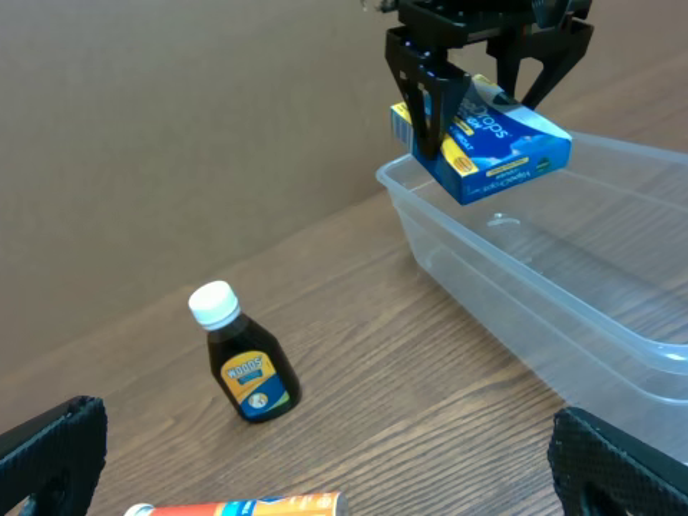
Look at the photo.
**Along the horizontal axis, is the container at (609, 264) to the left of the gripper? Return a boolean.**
False

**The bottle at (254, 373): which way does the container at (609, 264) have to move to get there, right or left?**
left

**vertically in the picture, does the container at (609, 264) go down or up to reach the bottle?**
down

